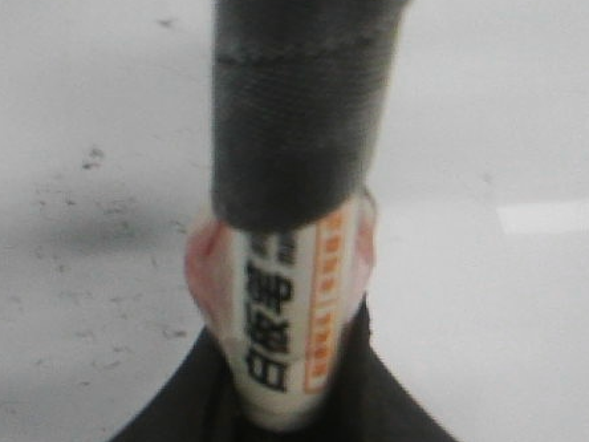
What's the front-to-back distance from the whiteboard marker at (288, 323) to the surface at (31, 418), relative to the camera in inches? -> approximately 5.6 inches
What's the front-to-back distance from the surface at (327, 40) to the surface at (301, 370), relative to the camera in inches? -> approximately 0.9 inches
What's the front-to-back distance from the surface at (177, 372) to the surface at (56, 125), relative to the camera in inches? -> approximately 2.3 inches
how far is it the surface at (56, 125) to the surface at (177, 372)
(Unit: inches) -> approximately 3.3 inches
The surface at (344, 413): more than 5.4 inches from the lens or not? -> nope
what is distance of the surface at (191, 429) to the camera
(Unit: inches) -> approximately 3.3 inches
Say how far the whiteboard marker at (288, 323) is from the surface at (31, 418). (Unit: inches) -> approximately 7.0 inches
